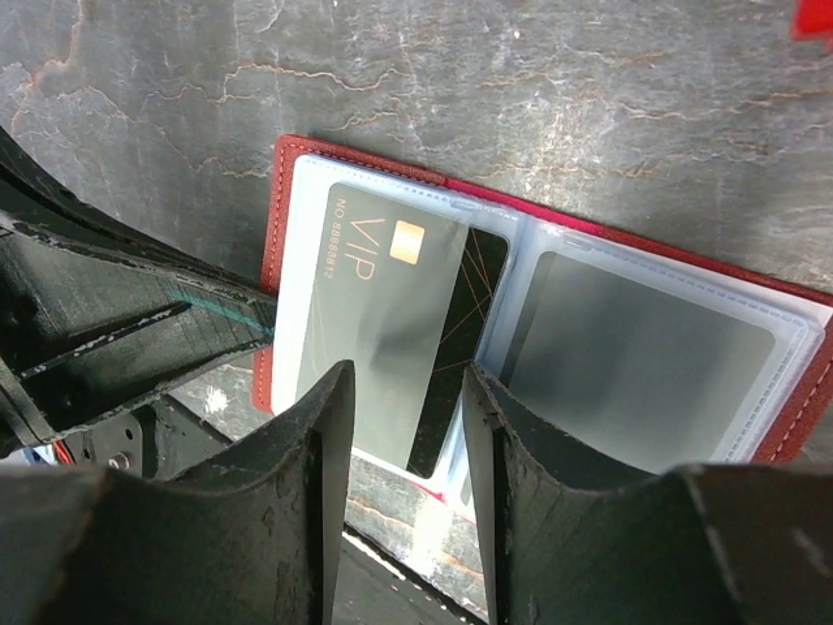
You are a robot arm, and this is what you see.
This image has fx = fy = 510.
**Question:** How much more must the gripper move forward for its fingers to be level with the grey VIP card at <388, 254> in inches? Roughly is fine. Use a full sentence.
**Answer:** Measured along the approach axis, the fingertips are short of the grey VIP card at <388, 254> by 1 in.

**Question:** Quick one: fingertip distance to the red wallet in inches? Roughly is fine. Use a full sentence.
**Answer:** The red wallet lies roughly 4 in from the fingertips.

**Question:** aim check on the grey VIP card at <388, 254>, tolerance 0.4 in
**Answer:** nope

